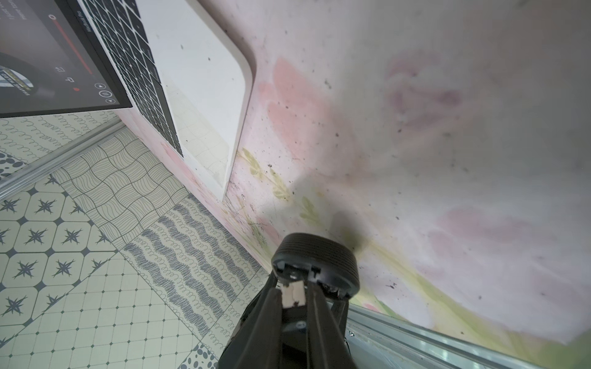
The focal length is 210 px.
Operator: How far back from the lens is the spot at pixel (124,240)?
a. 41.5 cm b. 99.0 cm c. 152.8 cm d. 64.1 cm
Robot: d.
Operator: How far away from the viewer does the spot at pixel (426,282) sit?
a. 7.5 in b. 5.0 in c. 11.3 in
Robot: b.
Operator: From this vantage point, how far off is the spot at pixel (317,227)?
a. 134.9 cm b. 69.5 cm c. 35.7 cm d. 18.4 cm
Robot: d.
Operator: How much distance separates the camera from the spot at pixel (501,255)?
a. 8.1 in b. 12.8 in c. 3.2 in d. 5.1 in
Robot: c.
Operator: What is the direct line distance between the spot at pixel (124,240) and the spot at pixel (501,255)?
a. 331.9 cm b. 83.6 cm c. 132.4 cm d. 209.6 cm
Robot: b.
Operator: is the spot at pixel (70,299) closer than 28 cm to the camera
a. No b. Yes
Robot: a.
